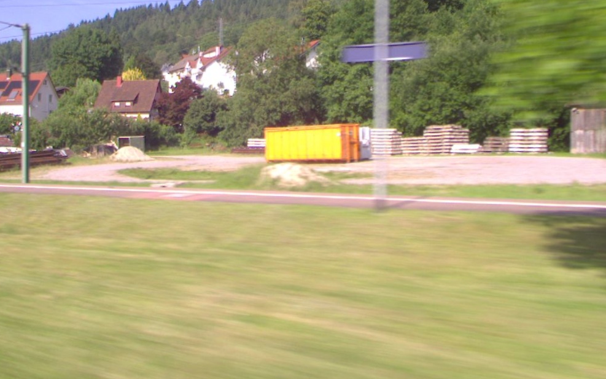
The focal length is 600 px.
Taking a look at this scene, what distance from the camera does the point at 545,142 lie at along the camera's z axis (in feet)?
165

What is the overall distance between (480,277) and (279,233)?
3.75 meters

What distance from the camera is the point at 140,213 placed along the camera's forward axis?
41.0 ft

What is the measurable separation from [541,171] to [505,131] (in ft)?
96.5

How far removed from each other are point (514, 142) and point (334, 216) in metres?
43.7

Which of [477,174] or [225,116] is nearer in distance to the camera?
[477,174]

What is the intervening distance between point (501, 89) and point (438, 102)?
185 ft

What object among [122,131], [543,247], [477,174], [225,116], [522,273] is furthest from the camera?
[225,116]

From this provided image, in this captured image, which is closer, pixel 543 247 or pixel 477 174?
pixel 543 247

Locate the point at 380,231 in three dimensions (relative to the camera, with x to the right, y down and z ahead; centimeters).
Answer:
(131, 69, 1043)

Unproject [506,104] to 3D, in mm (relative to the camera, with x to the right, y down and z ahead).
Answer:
(2520, -1029, 7705)

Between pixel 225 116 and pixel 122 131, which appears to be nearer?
pixel 122 131

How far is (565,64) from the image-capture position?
17.4ft

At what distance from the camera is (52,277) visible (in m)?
7.34

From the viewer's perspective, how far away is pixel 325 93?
76.4 meters

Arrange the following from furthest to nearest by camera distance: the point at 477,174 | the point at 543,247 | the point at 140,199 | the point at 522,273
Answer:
the point at 477,174, the point at 140,199, the point at 543,247, the point at 522,273

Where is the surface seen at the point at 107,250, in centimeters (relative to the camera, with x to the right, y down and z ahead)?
(-339, 102, 1024)

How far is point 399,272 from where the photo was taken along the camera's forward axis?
8.60 m

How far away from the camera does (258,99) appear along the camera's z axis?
76.6 metres

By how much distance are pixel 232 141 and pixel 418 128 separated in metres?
22.8

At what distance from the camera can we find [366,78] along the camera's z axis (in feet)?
245

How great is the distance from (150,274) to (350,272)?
8.85 ft

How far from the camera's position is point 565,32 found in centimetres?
555
